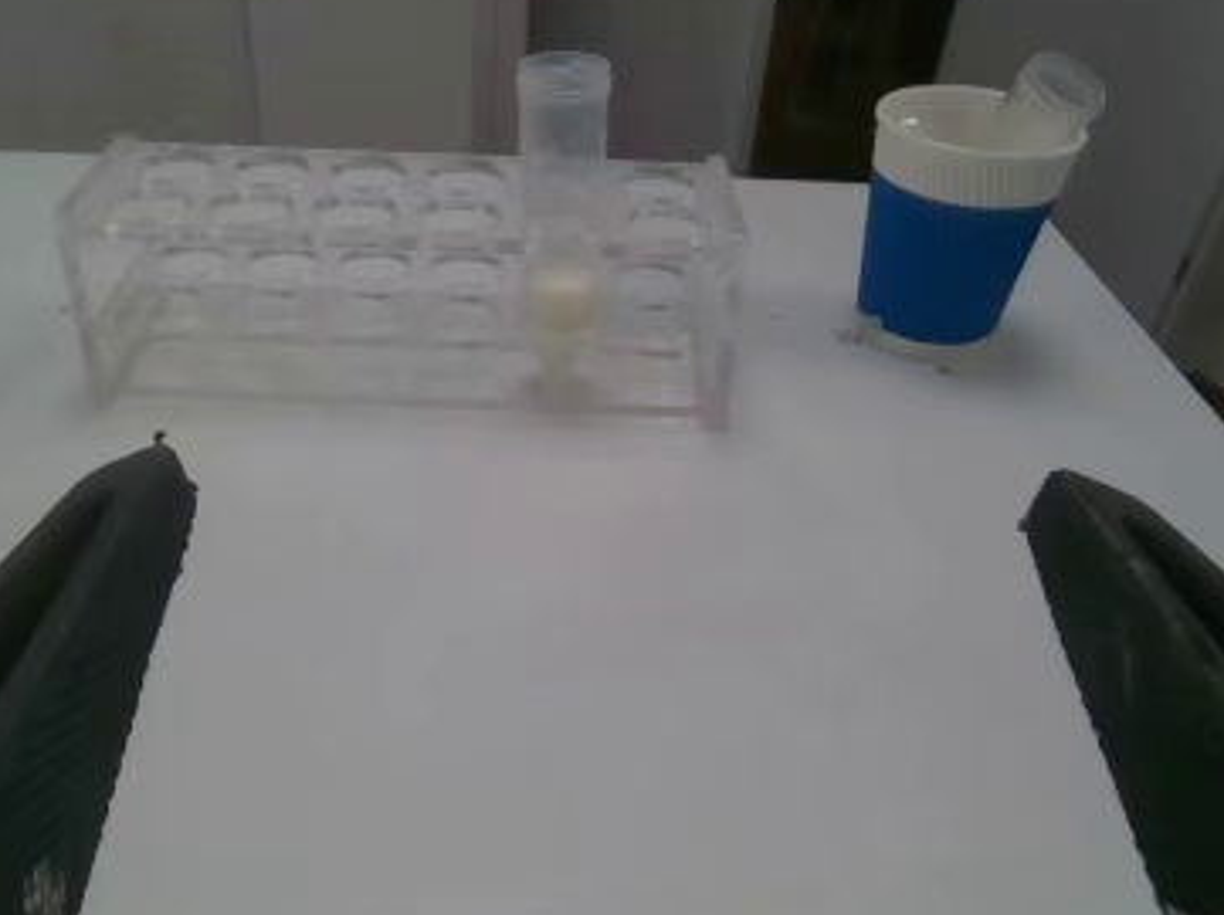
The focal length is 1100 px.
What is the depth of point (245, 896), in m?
0.260
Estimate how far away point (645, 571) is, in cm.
35.2
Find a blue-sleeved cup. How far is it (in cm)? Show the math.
Pixel: (968, 171)
Opposite edges: (960, 344), (985, 88)
Size in the image = √((985 - 960)² + (344 - 88)²) = 257 px
Real size ≈ 10.2 cm
Depth = focal length · real size / size in the image = 1100 · 10.2 / 257 = 43.7 cm
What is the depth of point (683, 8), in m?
1.148
